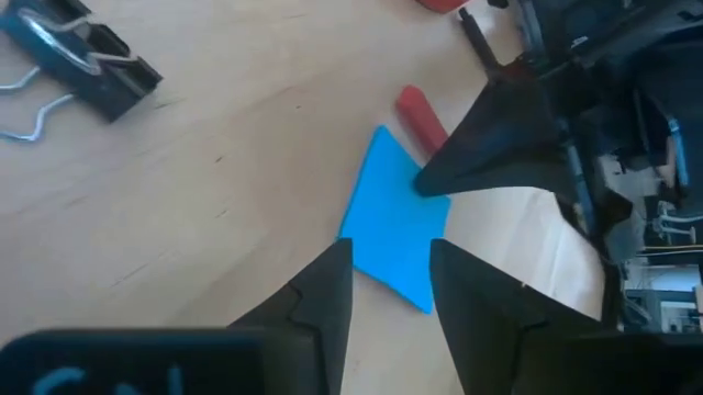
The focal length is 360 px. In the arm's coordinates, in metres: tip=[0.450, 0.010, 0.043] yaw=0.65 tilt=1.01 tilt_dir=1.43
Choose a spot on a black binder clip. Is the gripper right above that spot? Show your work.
Black binder clip: pixel (81, 60)
Where the gripper would land: (284, 265)
Error right in the image ≈ -0.076 m
Error up in the image ≈ 0.048 m
Image right, in the arm's axes = (cos(yaw), sin(yaw)) = (cos(0.65), sin(0.65)) = (0.796, 0.605)
Image up, in the arm's axes = (-sin(yaw), cos(yaw)) = (-0.605, 0.796)
Move = error right × image right + error up × image up = -0.076 × (0.796, 0.605) + 0.048 × (-0.605, 0.796) = (-0.090, -0.008) m
Target = tip + move = (0.450, 0.010) + (-0.090, -0.008) = (0.360, 0.002) m
Length of the move = √((-0.090)² + (-0.008)²) = 0.090 m
Lined up (within 0.02 m)? 0.090 ≥ 0.02, so no
